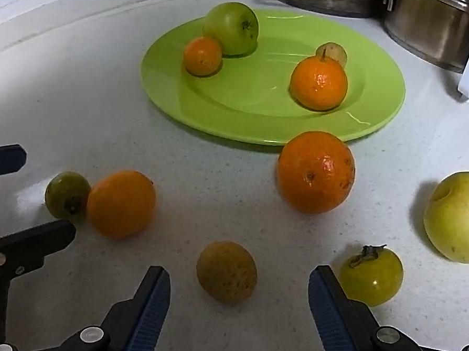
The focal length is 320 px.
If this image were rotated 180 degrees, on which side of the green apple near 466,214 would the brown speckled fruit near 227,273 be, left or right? Right.
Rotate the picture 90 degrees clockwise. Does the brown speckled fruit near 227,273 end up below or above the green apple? Above.
